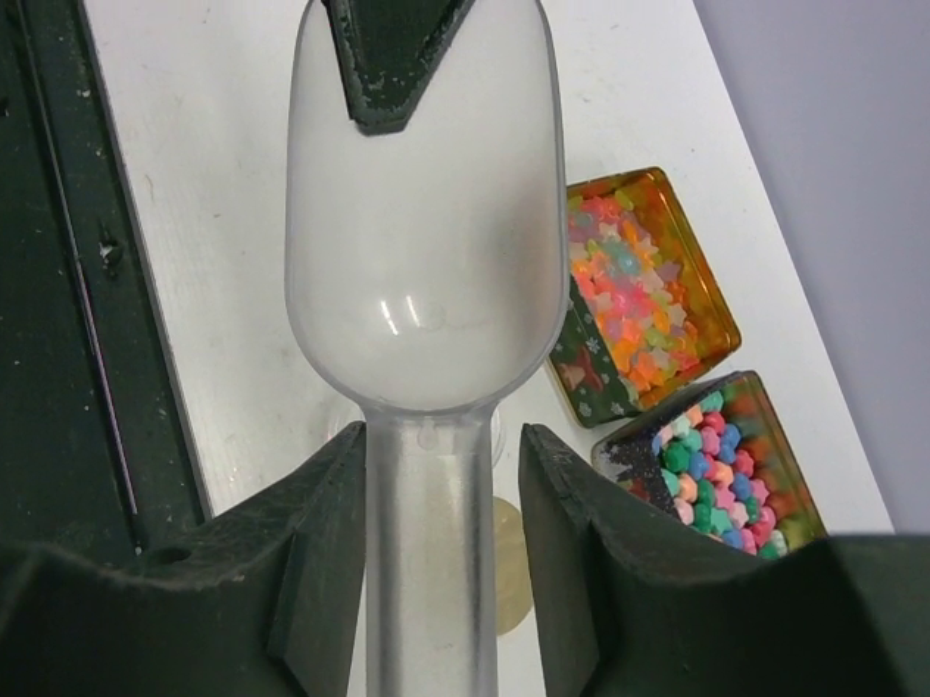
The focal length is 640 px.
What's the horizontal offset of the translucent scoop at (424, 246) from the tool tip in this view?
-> left by 3 mm
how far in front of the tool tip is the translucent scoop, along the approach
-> 14 mm
